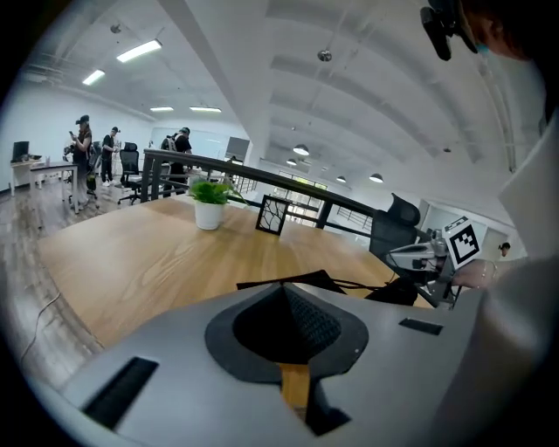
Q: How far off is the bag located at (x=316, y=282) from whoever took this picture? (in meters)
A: 0.305
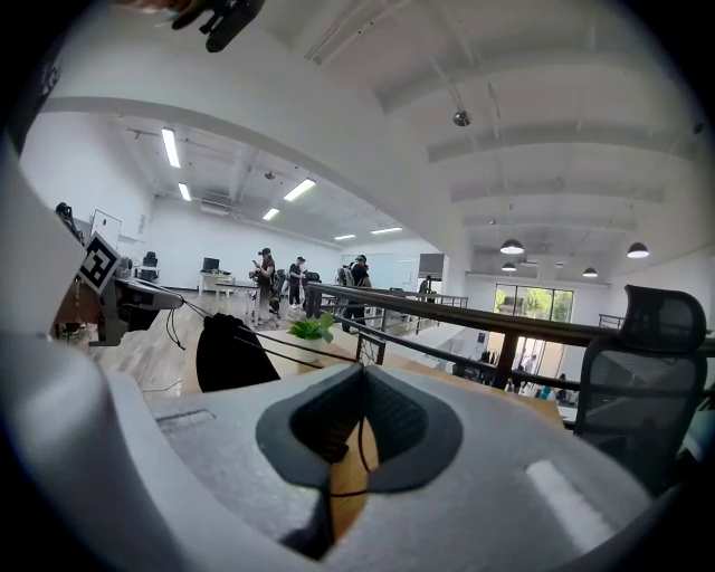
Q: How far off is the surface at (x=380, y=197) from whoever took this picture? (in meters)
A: 2.128
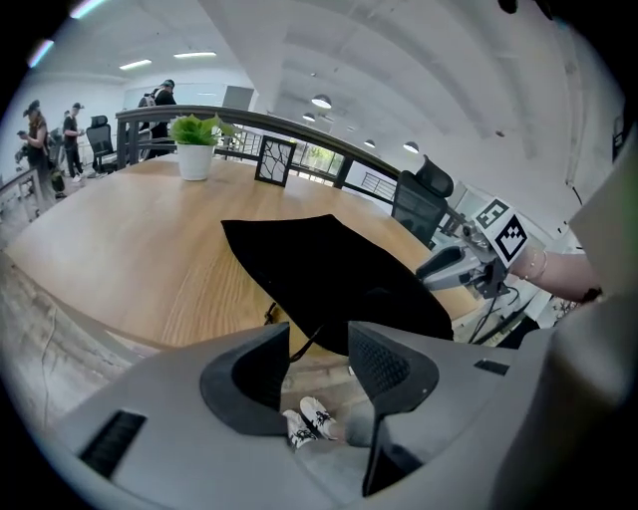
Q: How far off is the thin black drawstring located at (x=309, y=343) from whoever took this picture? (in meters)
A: 0.132
